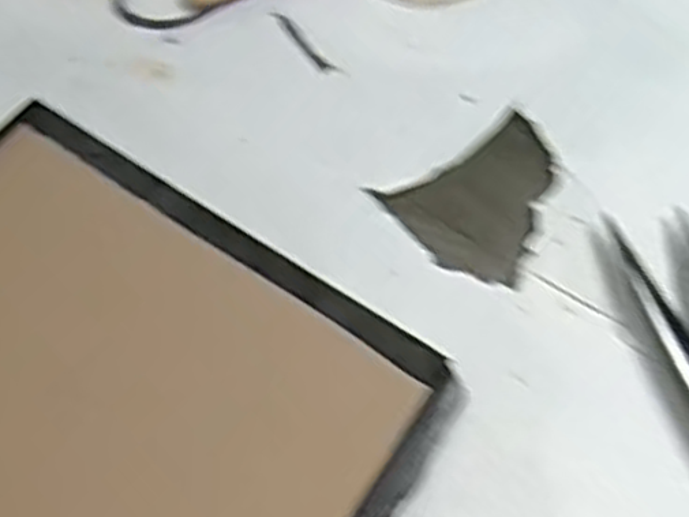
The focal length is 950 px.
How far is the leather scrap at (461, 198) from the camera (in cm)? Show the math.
Endpoints: (410, 235), (553, 154)
Real size ≈ 7.7 cm
Size in pixels = sqrt((553 - 410)^2 + (235 - 154)^2) = 164 px
Distance = focal length * real size / size in pixels = 950 * 7.7 / 164 = 44.6 cm
